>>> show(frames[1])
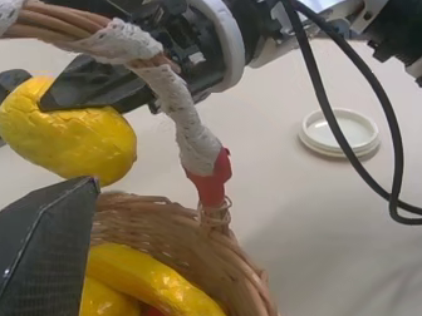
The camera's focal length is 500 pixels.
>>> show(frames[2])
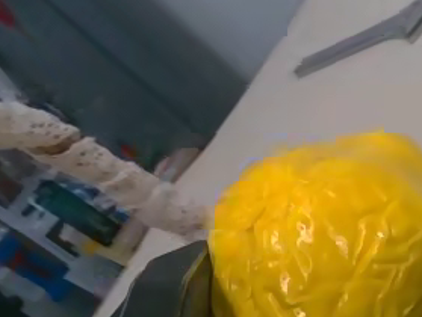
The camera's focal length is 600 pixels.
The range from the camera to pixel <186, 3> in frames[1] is 26 cm.
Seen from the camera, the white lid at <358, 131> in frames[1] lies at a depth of 52 cm.
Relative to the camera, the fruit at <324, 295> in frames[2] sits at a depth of 8 cm.
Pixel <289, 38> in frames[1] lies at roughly 29 cm from the camera.
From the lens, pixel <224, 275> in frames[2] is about 8 cm away.
